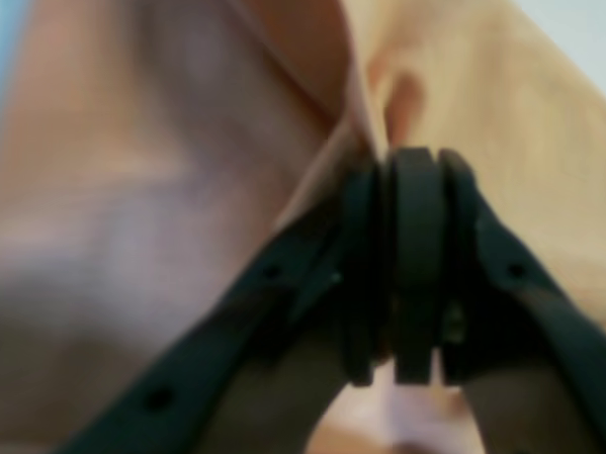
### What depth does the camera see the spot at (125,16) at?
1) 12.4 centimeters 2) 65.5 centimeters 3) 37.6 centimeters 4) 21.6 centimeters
1) 12.4 centimeters

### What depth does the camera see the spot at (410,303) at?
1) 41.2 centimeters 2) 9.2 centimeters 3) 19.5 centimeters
2) 9.2 centimeters

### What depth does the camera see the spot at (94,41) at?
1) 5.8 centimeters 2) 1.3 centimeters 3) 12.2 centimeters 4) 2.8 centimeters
3) 12.2 centimeters

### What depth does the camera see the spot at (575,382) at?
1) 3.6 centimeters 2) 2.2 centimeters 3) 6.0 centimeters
3) 6.0 centimeters

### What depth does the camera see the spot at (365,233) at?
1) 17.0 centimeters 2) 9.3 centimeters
2) 9.3 centimeters

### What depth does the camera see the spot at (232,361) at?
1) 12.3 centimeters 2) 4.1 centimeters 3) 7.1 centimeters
3) 7.1 centimeters

